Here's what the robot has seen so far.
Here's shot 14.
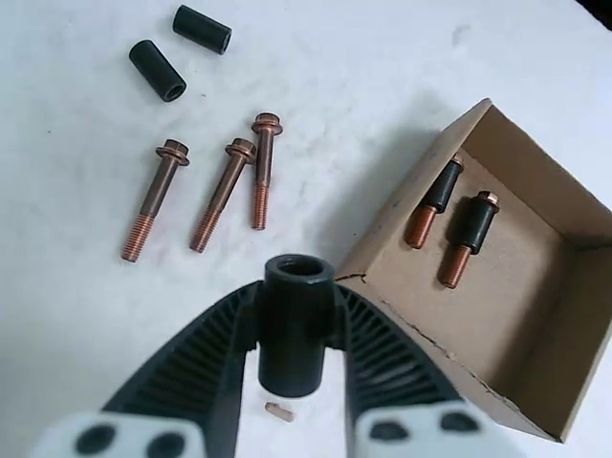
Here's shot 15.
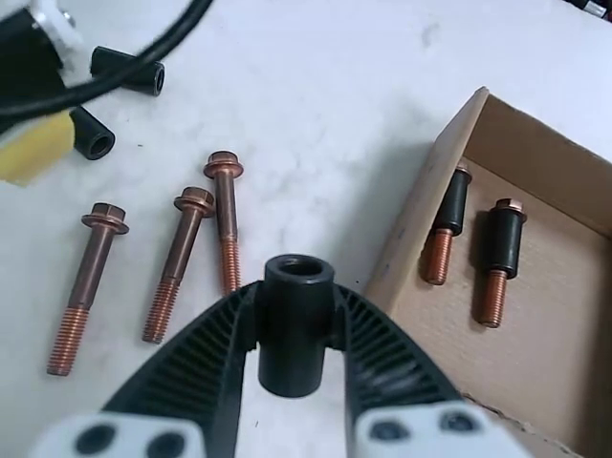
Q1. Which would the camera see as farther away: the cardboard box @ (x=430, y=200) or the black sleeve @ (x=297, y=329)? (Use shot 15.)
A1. the cardboard box

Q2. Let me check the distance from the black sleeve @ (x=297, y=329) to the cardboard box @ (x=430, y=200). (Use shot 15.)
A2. approx. 0.113 metres

